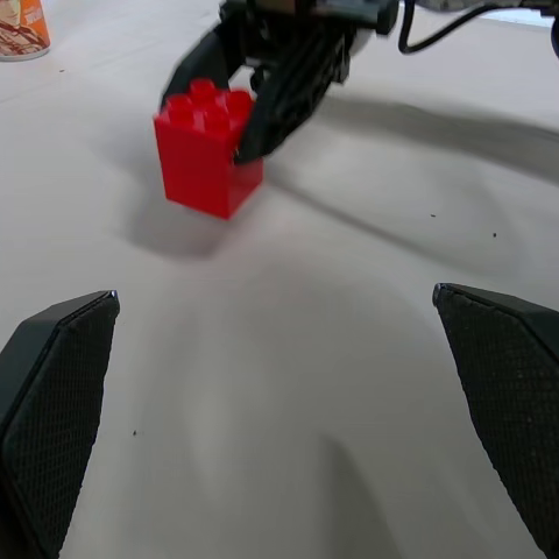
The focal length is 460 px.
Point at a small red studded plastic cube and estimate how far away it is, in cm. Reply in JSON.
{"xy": [199, 125], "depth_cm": 16.6}
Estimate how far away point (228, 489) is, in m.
0.123
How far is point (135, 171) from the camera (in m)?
0.241
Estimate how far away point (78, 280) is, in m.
0.182
